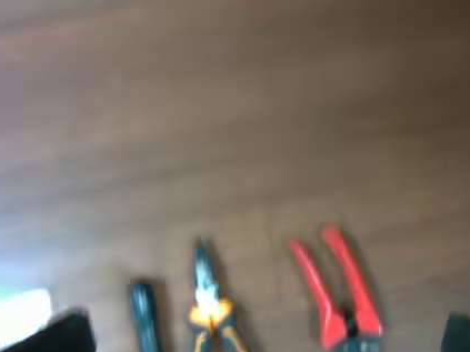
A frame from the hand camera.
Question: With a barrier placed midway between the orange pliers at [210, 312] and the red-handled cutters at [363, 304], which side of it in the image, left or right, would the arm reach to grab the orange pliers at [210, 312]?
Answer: left

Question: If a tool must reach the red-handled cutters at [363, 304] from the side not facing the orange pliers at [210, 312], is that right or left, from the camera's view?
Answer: right

